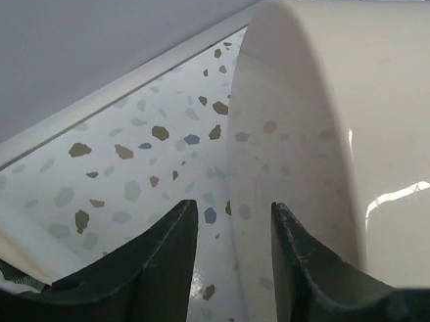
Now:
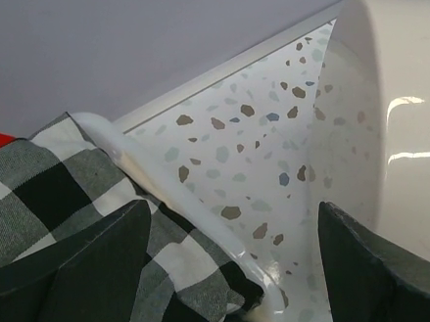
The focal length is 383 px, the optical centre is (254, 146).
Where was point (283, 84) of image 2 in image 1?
[202, 99]
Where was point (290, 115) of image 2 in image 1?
[212, 135]
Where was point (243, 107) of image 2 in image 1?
[155, 129]
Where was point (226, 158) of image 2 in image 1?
[137, 195]
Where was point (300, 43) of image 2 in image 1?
[218, 49]
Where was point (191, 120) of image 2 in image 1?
[89, 150]
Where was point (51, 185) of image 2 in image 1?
out of view
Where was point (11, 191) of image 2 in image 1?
out of view
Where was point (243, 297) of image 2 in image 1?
out of view
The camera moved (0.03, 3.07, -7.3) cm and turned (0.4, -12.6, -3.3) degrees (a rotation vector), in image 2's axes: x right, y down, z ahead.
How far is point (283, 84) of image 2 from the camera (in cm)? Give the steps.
Match in image 1: (202, 99)
Lens distortion: small
Corrected for the turn = (202, 99) rotated by (-0.4, 12.6, 3.3) degrees = (289, 101)
Disparity in y = 101 - 84 = 17 px
Pixels from centre = 101 - 146 = -45 px
Depth = (focal length * move down - pixels from centre * move ahead) / disparity = (383 * 3.07 - (-45) * (-7.3)) / 17 = (1175.81 - 328.5) / 17 = 847.31 / 17 = 49.8 cm
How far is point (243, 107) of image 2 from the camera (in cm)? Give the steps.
Match in image 1: (155, 129)
Lens distortion: small
Corrected for the turn = (155, 129) rotated by (-0.4, 12.6, 3.3) degrees = (242, 129)
Disparity in y = 129 - 107 = 22 px
Pixels from centre = 129 - 146 = -17 px
Depth = (focal length * move down - pixels from centre * move ahead) / disparity = (383 * 3.07 - (-17) * (-7.3)) / 22 = (1175.81 - 124.1) / 22 = 1051.71 / 22 = 47.8 cm
